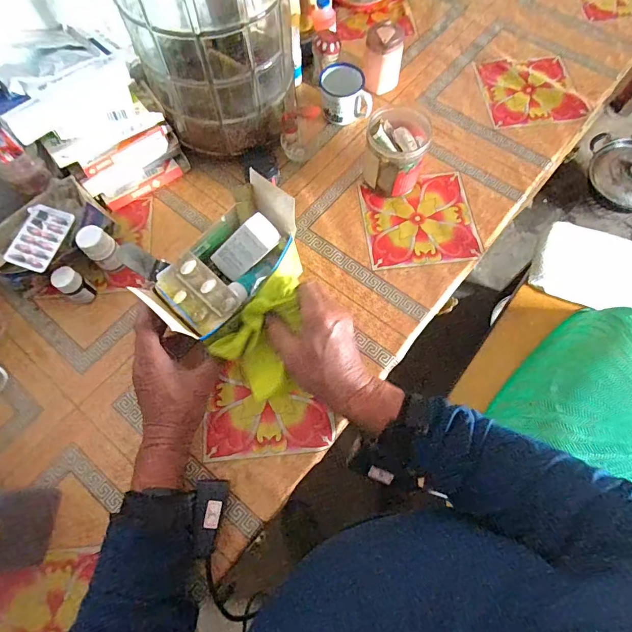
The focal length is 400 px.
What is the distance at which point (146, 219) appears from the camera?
1.913ft

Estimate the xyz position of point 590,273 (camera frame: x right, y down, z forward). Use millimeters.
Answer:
(779, -119, 1142)

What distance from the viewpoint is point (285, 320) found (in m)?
0.452

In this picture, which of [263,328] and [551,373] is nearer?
[263,328]

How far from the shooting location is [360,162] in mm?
615

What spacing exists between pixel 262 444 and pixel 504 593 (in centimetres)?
26.9

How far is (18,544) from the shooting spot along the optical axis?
0.433 meters

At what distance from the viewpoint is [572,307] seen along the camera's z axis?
1.058 m

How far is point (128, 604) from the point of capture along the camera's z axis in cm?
33.4

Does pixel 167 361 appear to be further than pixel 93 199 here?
No

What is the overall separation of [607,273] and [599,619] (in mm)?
1090

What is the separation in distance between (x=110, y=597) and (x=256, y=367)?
9.31 inches

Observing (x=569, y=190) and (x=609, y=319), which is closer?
(x=609, y=319)

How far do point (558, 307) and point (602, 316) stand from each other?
0.114 meters

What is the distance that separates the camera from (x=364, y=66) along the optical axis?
65.1 centimetres

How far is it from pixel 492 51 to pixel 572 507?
2.349 ft

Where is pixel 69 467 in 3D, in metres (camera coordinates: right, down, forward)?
(-0.284, 0.174, 0.462)

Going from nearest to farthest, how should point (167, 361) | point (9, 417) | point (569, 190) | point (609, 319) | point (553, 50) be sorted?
point (167, 361) < point (9, 417) < point (553, 50) < point (609, 319) < point (569, 190)

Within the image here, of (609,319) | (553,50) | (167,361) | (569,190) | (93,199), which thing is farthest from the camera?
(569,190)

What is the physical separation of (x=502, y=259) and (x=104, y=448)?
1549 mm

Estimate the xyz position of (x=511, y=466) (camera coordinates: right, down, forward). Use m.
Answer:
(0.173, 0.133, 0.356)

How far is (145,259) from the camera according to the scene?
0.435 m

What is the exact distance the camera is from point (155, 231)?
1.887 feet
